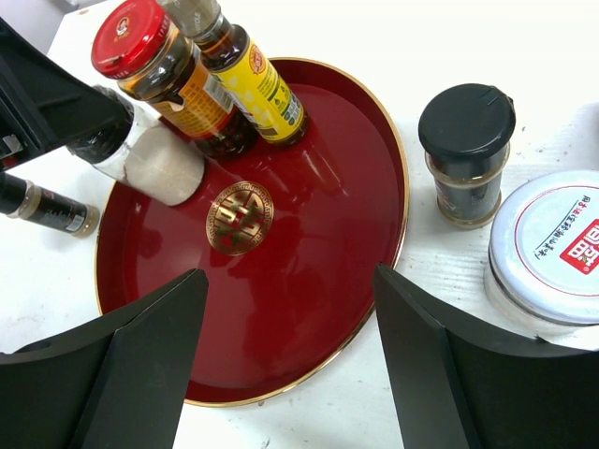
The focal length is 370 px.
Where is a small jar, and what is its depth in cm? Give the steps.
Location: (138, 152)
Endpoints: (118, 180), (157, 120)
Size in pixels = √((157 − 118)² + (180 − 120)²) = 72 px
Physical size ≈ 6.1 cm
Distance from the camera = focal length × physical size / size in pixels = 370 × 6.1 / 72 = 31.3 cm
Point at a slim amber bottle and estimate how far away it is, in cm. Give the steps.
Location: (231, 56)
Endpoints: (217, 78), (257, 47)
Size in pixels = √((257 − 217)² + (78 − 47)²) = 51 px
Physical size ≈ 3.4 cm
Distance from the camera = focal length × physical size / size in pixels = 370 × 3.4 / 51 = 24.7 cm
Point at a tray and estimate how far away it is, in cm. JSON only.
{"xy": [319, 205], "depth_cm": 29.7}
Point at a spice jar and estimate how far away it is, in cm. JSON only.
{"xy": [466, 125], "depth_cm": 16.3}
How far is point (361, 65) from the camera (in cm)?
32.9
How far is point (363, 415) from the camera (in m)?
0.24
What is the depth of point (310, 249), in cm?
28.8
